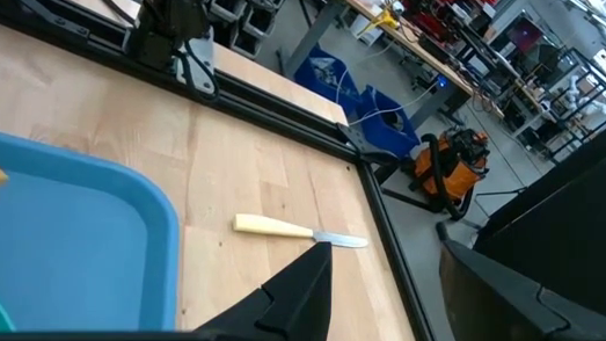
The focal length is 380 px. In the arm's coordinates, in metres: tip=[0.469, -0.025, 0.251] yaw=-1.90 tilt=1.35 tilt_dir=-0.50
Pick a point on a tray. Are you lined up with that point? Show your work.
Tray: at (77, 229)
Going straight down, the gripper lands: below the image
Offset right in the image ≈ -0.114 m
Offset up in the image ≈ 0.150 m
Image right, in the arm's axes = (cos(yaw), sin(yaw)) = (cos(-1.90), sin(-1.90)) = (-0.323, -0.946)
Image up, in the arm's axes = (-sin(yaw), cos(yaw)) = (0.946, -0.323)
Move = offset right × image right + offset up × image up = -0.114 × (-0.323, -0.946) + 0.150 × (0.946, -0.323) = (0.179, 0.059) m
Goal = tip + move = (0.469, -0.025) + (0.179, 0.059) = (0.648, 0.034) m
Distance to move = √(0.179² + 0.059²) = 0.188 m
Lined up (within 0.02 m)? 0.188 ≥ 0.02, so no
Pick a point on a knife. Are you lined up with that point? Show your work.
Knife: at (249, 223)
Going straight down, the gripper lands: below the image
Offset right in the image ≈ 0.020 m
Offset up in the image ≈ 0.238 m
Image right, in the arm's axes = (cos(yaw), sin(yaw)) = (cos(-1.90), sin(-1.90)) = (-0.323, -0.946)
Image up, in the arm's axes = (-sin(yaw), cos(yaw)) = (0.946, -0.323)
Move = offset right × image right + offset up × image up = 0.020 × (-0.323, -0.946) + 0.238 × (0.946, -0.323) = (0.219, -0.096) m
Goal = tip + move = (0.469, -0.025) + (0.219, -0.096) = (0.688, -0.121) m
Distance to move = √(0.219² + (-0.096)²) = 0.239 m
Lined up (within 0.02 m)? 0.239 ≥ 0.02, so no
